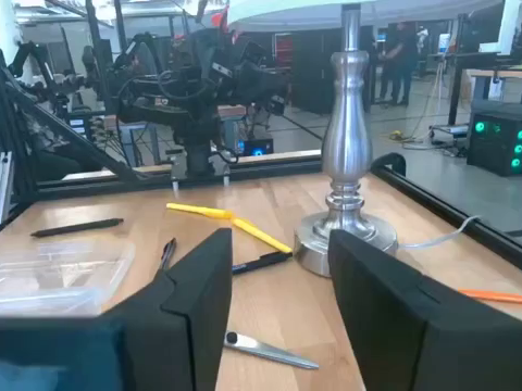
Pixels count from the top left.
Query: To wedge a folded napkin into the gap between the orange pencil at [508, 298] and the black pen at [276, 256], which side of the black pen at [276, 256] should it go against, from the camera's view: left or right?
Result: right
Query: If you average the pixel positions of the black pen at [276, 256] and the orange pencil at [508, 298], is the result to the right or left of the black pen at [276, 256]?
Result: right
